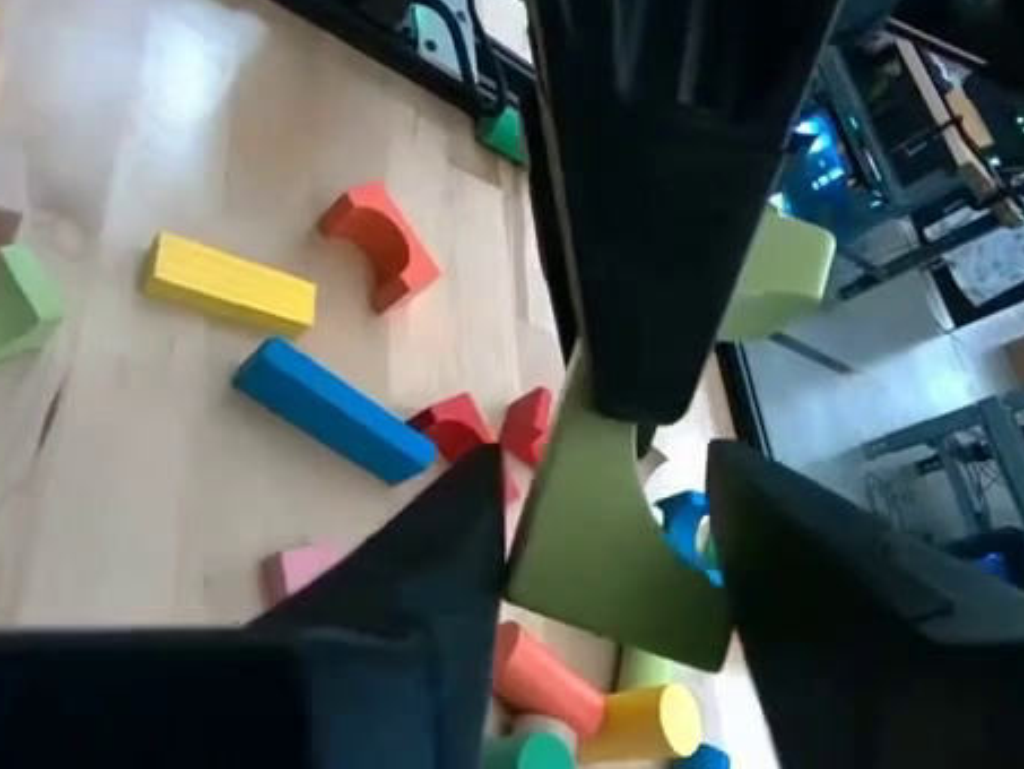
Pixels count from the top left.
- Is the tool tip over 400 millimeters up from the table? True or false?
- False.
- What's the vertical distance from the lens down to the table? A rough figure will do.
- 287 millimeters.
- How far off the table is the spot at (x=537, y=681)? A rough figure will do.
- 23 millimeters.
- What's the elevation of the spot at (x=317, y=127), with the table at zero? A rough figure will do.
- 0 millimeters.
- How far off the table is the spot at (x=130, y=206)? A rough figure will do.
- 0 millimeters.
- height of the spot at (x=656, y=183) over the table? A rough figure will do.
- 250 millimeters.
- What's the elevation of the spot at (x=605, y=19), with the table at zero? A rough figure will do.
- 254 millimeters.
